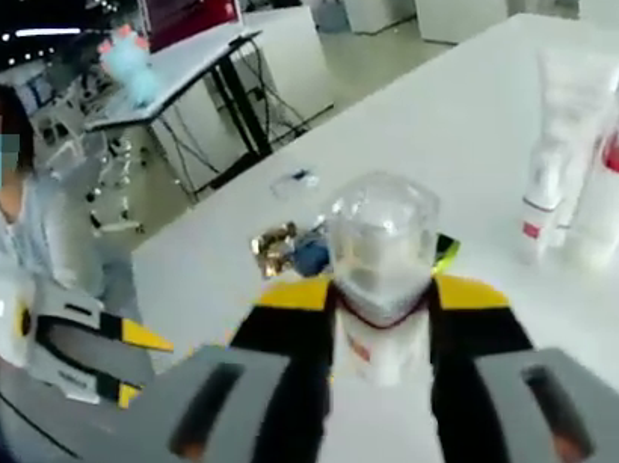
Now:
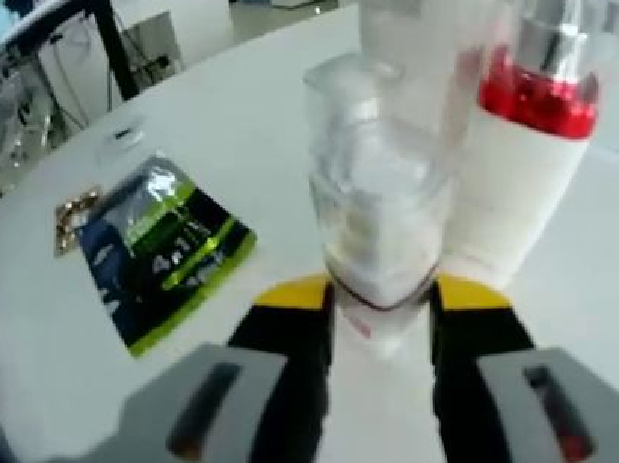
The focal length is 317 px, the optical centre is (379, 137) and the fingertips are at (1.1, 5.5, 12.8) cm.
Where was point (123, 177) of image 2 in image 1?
[320, 211]
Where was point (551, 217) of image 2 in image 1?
out of view
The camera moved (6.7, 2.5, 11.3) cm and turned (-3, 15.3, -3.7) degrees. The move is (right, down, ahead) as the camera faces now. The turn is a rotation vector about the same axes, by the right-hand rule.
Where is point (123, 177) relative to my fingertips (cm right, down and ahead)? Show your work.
In image 1: (320, 211)
Lens distortion: too large to triangulate
Depth ~ 22.1 cm
Right of the camera ~ -23.8 cm
Down from the camera ~ 3.7 cm
Offset = (right, down, depth) - fingertips = (-23.8, 3.7, 22.1) - (1.1, 5.5, 12.8) = (-24.9, -1.8, 9.3) cm
If I closed now, would that point be between the fingertips? no
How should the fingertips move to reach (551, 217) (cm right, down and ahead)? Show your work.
In image 1: out of view, so can't triangulate
Depth ~ 19.6 cm
Right of the camera ~ 12.2 cm
Down from the camera ~ 5.7 cm
Offset = (right, down, depth) - fingertips = (12.2, 5.7, 19.6) - (1.1, 5.5, 12.8) = (11.1, 0.2, 6.8) cm
If I closed now, would that point be between the fingertips? no
